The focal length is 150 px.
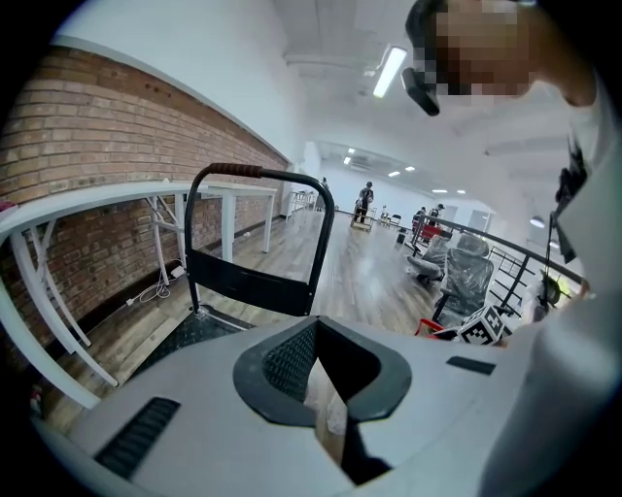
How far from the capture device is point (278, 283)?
43.1 cm

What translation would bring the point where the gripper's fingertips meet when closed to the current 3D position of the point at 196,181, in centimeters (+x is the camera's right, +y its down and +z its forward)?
(-40.6, -28.0, 28.5)

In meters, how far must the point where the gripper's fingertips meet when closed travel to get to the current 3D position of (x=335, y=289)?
1.280

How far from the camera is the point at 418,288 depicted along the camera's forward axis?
1.620 metres

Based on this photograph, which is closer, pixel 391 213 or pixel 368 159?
pixel 368 159

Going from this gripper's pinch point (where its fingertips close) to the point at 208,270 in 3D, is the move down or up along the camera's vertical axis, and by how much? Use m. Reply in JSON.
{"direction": "down", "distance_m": 0.028}

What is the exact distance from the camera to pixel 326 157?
4762 mm

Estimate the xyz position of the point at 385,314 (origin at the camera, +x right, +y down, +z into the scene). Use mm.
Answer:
(599, 572, 1104)

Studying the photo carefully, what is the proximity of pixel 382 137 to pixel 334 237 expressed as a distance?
265.5 centimetres

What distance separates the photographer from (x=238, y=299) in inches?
18.56

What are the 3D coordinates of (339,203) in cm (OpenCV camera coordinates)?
(94.0, -163.6, 525.7)

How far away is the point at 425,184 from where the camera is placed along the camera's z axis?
430.8 cm

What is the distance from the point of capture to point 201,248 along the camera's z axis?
130.4 centimetres

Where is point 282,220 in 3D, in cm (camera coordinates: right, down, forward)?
(-75.6, -63.4, 340.3)

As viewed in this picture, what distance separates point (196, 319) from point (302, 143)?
147.70 inches

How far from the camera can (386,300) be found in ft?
4.267

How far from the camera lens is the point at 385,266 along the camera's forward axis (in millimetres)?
2106

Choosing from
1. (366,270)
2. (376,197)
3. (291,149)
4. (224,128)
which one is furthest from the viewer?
(376,197)

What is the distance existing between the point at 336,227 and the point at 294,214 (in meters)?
1.450

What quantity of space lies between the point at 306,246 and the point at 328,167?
3973 mm

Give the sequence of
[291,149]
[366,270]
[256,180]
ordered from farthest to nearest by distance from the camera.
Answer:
1. [291,149]
2. [256,180]
3. [366,270]

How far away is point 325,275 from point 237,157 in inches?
67.15

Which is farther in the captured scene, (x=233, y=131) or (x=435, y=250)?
(x=435, y=250)

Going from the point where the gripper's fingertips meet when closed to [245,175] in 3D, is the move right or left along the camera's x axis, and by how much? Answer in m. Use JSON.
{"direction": "left", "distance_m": 0.216}

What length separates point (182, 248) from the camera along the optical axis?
3.205ft

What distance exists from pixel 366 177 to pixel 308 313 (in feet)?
17.636

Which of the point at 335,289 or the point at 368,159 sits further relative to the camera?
the point at 368,159
